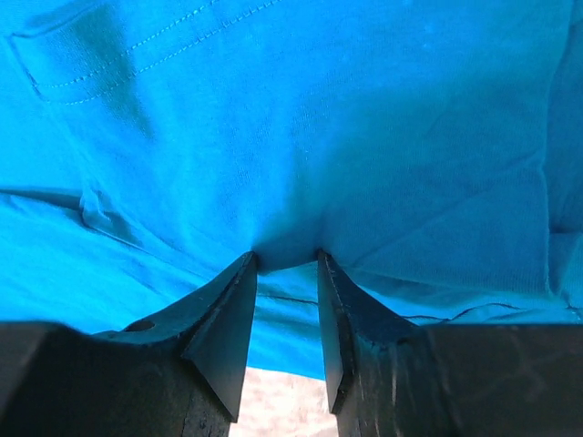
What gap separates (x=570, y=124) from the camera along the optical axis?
100 mm

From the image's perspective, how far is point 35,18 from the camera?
11.8cm

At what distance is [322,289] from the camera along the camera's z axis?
13.2 cm

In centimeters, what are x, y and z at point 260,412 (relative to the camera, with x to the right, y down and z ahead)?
(-2.7, 13.4, 24.4)

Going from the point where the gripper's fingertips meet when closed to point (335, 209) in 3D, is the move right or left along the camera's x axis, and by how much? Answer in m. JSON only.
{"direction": "right", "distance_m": 0.019}

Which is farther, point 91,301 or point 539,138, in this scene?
point 91,301

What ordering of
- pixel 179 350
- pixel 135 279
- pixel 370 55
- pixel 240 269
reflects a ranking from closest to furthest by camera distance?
pixel 179 350 < pixel 370 55 < pixel 240 269 < pixel 135 279

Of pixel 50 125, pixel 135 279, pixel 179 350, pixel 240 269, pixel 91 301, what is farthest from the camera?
pixel 91 301

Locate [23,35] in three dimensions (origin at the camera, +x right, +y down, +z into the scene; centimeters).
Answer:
(-9.5, -6.3, 12.2)

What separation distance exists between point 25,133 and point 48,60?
4.1cm

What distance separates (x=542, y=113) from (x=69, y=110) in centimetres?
16.1

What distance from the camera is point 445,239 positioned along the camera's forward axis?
13.0 centimetres

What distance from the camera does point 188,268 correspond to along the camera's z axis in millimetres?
164

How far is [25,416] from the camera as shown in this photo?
32 mm

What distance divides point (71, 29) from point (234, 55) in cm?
5.7

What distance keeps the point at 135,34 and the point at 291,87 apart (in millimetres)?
54

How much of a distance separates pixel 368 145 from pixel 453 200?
3.5cm

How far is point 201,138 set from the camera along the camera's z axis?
127 millimetres

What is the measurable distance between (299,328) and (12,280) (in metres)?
0.175

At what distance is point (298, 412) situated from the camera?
0.230 m

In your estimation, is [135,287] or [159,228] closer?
[159,228]

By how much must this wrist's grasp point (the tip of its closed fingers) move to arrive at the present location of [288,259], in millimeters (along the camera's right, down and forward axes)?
(1, 0, 1)

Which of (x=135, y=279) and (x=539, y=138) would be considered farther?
(x=135, y=279)

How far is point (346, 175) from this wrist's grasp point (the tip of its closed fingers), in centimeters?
4.7

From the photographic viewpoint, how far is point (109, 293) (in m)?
0.195

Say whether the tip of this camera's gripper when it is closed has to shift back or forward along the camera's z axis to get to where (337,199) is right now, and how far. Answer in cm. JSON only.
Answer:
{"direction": "back", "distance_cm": 1.9}

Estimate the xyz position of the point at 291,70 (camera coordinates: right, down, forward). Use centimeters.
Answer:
(-0.2, -4.4, 10.8)
